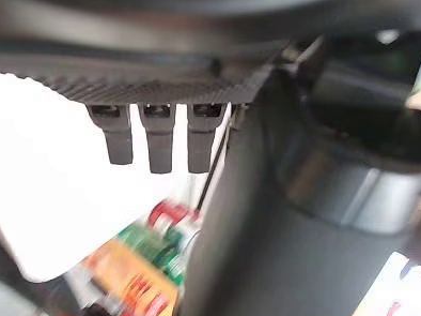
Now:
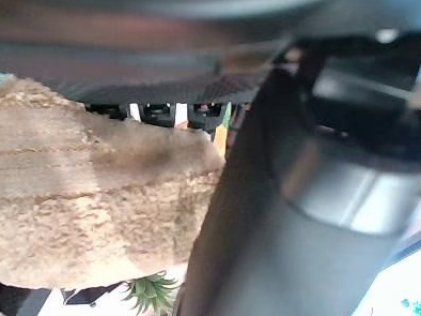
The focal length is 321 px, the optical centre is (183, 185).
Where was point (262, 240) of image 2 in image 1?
on the gripper
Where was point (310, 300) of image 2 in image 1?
on the gripper
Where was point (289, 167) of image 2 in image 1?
on the gripper
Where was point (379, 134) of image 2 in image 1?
on the gripper
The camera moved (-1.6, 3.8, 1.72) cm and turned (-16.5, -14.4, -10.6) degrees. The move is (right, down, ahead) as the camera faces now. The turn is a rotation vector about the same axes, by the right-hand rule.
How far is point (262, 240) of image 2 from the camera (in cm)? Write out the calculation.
In image 1: it moves with the camera, so can't triangulate
Estimated depth ≈ 5.8 cm
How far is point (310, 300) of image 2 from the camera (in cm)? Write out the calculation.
In image 1: it moves with the camera, so can't triangulate
Estimated depth ≈ 6.1 cm
